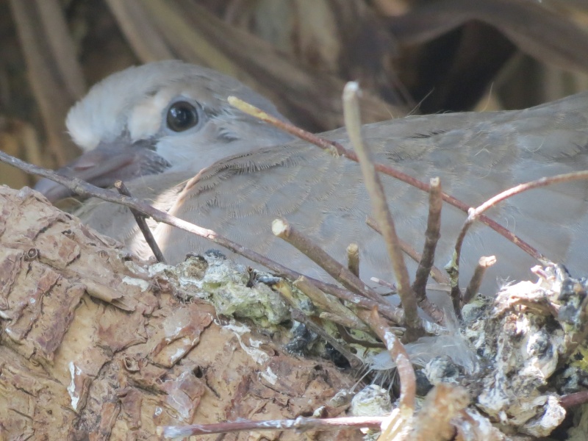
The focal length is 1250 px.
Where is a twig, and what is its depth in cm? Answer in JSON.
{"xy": [377, 167], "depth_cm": 19.1}
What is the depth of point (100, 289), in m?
0.20
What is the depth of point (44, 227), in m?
0.21
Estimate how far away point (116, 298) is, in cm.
20.3
